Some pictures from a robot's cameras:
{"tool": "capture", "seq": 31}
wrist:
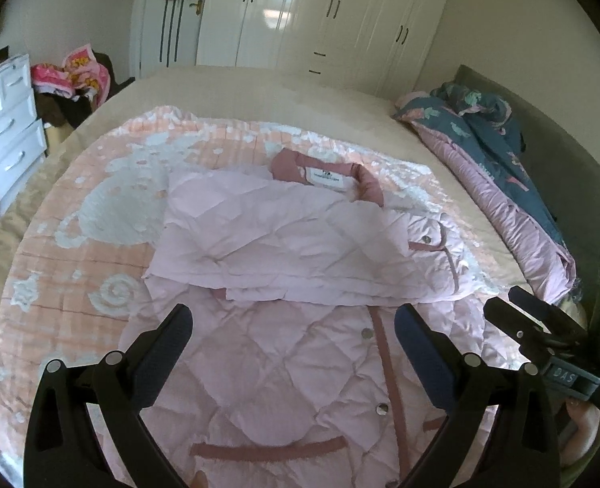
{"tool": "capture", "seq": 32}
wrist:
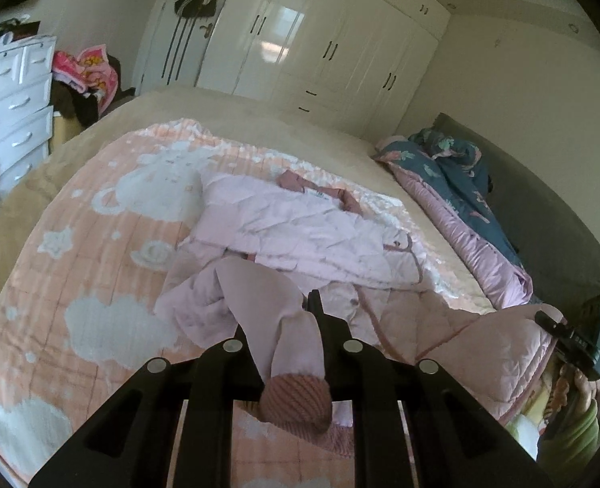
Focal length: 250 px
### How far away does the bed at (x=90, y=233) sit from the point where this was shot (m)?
Its depth is about 0.281 metres.

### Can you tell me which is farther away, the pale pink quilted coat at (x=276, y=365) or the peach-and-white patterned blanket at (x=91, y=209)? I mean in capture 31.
The more distant is the peach-and-white patterned blanket.

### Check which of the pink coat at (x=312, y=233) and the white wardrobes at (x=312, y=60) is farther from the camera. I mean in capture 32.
The white wardrobes are further away.

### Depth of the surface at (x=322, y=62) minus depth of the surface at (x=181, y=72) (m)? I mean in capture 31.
That's about 1.038 metres.

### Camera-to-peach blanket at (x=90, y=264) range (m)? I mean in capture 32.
Around 0.251 metres.

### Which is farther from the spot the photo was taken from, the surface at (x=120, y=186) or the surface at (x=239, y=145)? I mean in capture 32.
The surface at (x=239, y=145), I'd say.

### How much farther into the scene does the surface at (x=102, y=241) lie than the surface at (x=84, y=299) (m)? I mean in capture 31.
The surface at (x=102, y=241) is farther by 0.060 metres.

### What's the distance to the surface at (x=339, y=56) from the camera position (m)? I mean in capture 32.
I'd say 2.060 metres.

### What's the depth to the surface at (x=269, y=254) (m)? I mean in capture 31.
Close to 0.274 metres.

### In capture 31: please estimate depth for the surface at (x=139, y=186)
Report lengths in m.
0.372 metres, roughly.

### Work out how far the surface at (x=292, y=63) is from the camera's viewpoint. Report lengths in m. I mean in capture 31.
The surface at (x=292, y=63) sits about 1.988 metres away.

